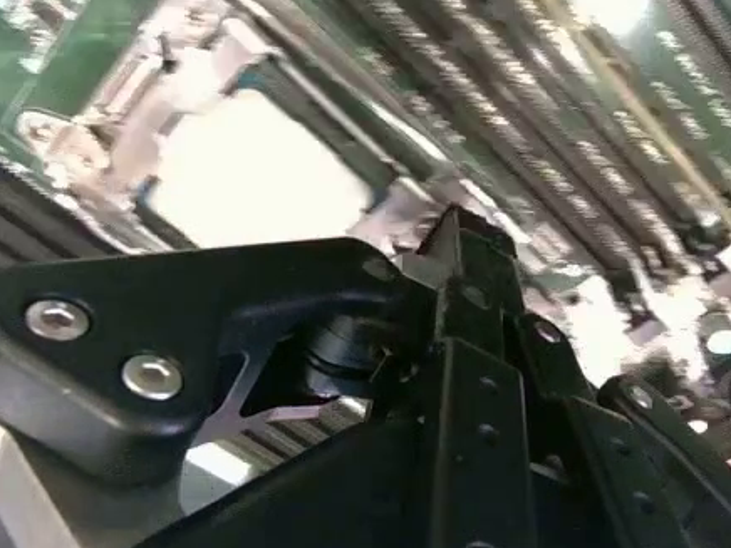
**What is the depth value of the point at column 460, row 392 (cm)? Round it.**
9

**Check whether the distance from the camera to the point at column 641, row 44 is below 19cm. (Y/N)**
Y

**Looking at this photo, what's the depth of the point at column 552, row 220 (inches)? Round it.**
6

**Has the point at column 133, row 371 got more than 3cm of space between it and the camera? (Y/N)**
Y

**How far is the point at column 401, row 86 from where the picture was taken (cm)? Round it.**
15

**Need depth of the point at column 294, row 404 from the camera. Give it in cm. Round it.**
11

